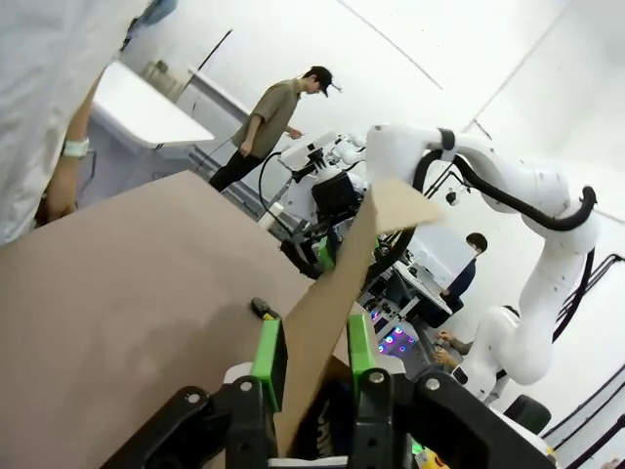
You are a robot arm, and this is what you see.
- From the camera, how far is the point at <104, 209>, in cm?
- 43.6 centimetres
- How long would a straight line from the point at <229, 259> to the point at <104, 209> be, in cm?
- 23.3 centimetres
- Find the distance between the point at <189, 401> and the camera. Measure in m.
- 0.100 metres
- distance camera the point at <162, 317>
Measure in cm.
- 37.1 centimetres
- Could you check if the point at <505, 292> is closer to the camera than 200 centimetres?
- nope
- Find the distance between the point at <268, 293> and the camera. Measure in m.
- 0.607 metres
